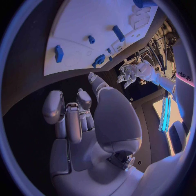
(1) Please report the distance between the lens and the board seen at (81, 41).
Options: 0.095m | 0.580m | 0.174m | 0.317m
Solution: 0.095m
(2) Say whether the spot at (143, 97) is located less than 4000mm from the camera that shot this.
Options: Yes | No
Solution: Yes
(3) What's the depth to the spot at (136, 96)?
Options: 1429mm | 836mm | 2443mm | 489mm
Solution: 2443mm
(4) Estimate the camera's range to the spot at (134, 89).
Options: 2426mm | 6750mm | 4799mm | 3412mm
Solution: 2426mm
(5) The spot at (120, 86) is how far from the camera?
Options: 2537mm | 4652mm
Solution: 2537mm
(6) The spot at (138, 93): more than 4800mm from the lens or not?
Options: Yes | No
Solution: No
